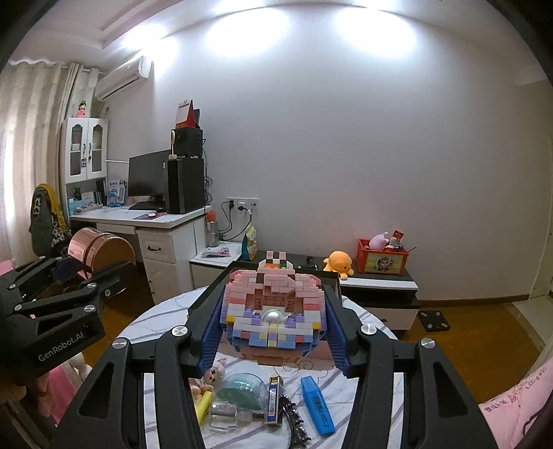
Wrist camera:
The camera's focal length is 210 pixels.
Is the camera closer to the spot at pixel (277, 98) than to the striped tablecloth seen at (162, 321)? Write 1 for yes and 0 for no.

0

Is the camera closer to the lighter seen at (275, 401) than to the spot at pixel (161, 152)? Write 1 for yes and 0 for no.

1

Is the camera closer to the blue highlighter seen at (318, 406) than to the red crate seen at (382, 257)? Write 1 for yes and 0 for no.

1

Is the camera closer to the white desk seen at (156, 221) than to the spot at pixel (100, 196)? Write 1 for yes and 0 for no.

1

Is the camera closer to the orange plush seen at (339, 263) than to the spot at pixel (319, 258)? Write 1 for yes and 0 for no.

1

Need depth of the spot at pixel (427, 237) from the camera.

128.4 cm

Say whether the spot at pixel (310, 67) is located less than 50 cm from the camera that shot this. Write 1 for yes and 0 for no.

0

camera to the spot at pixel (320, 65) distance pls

111.3 cm

